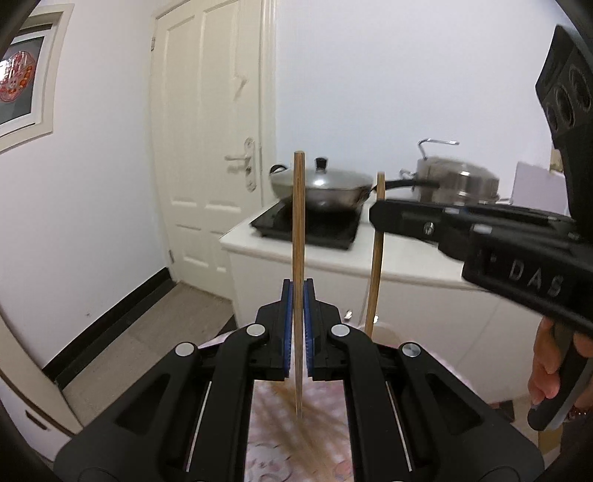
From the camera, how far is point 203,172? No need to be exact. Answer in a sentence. Looking through the camera, point 203,172 is about 114 centimeters away.
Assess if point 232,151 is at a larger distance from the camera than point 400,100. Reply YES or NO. YES.
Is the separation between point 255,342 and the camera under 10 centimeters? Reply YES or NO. YES.
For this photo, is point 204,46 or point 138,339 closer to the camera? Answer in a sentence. Looking at point 204,46 and point 138,339, what sits nearer the lens is point 204,46.
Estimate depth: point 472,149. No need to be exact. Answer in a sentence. The estimated depth of point 472,149 from the camera is 68 centimeters.
